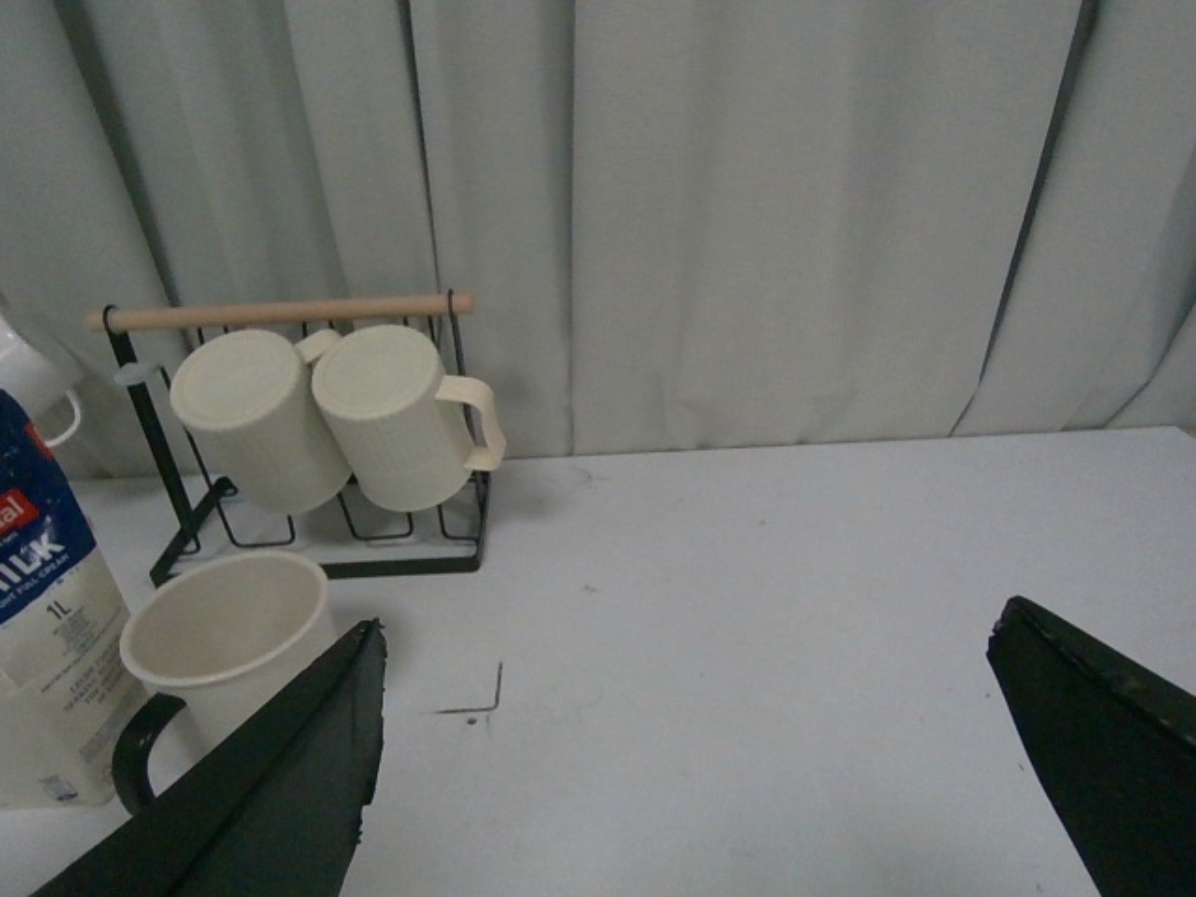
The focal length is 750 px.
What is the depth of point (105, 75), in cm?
46.5
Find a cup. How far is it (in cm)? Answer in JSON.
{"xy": [230, 630], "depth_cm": 41.0}
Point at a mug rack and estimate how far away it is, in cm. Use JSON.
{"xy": [408, 537], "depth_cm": 54.2}
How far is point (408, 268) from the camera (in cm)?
52.4
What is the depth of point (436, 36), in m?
0.436
